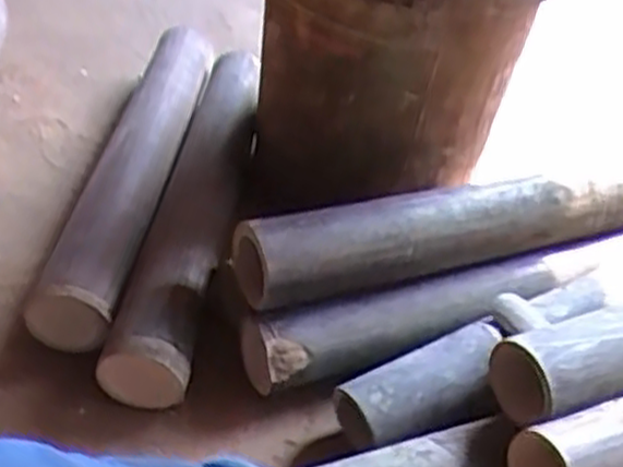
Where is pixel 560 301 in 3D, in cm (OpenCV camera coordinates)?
(21.8, 6.0, 75.4)

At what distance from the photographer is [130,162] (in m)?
0.87

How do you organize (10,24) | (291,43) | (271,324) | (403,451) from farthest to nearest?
(10,24)
(291,43)
(271,324)
(403,451)

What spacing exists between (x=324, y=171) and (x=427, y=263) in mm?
216

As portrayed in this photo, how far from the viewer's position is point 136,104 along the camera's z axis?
94.4cm

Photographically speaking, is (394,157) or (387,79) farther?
(394,157)

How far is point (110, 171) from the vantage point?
872mm

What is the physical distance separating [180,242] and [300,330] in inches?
5.67

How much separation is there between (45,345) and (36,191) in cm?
21.9

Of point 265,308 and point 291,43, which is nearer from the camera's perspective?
point 265,308

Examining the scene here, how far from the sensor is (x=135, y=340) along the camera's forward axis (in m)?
0.69

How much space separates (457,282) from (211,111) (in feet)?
1.19

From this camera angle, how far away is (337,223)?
2.388 feet

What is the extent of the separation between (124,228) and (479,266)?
0.34 meters

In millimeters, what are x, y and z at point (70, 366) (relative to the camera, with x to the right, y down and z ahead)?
(-212, 116, 744)

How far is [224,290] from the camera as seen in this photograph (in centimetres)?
79.5

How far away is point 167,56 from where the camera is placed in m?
1.03

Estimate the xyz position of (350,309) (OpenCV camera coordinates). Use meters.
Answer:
(0.034, 0.066, 0.739)

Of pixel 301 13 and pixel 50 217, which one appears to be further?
pixel 50 217

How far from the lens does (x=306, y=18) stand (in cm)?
76.5

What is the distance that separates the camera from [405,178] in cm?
88.4

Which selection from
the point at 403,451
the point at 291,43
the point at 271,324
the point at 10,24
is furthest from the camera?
the point at 10,24
